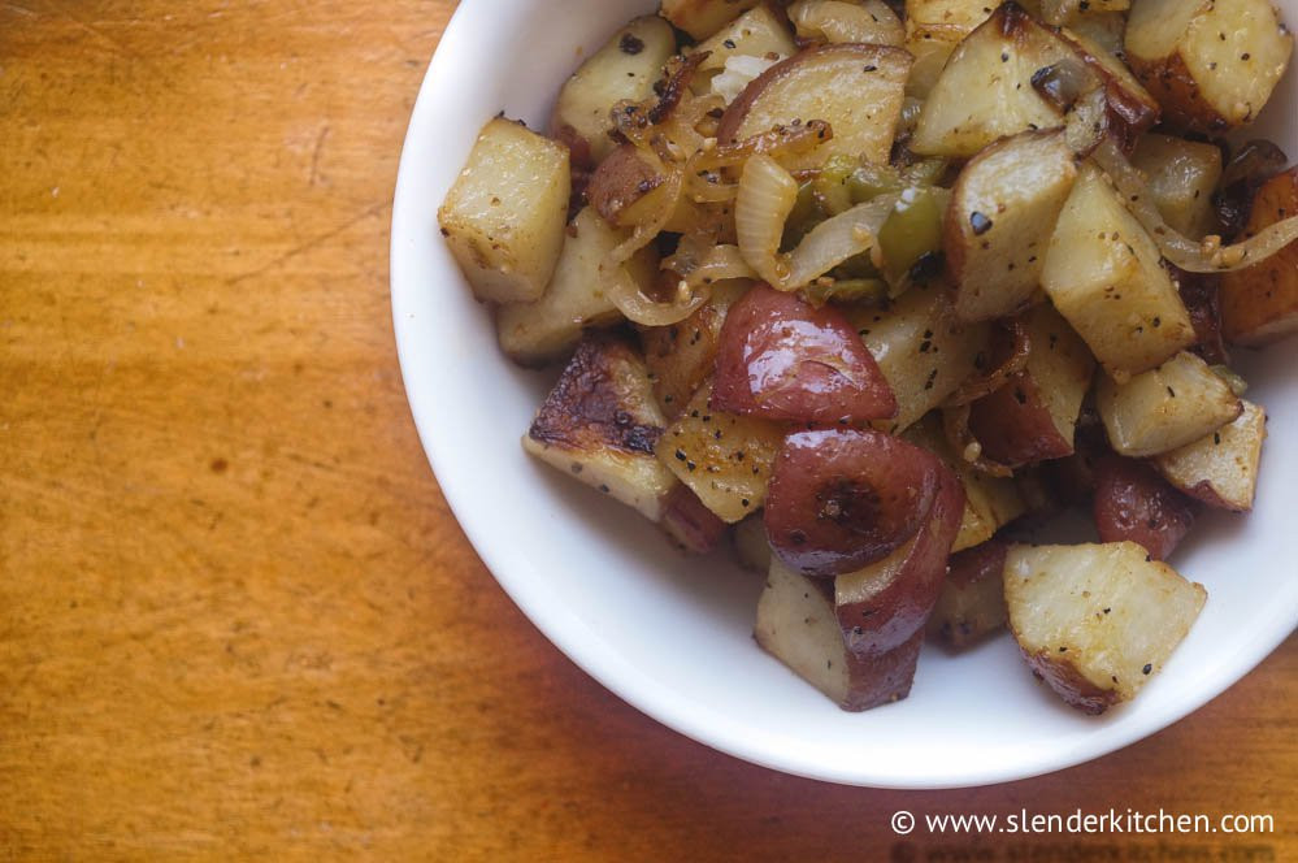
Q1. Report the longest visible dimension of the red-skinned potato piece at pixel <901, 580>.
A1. 3.0 cm

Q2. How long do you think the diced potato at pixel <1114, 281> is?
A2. 3.0 cm

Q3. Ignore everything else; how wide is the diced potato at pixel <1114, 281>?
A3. 1.7 cm

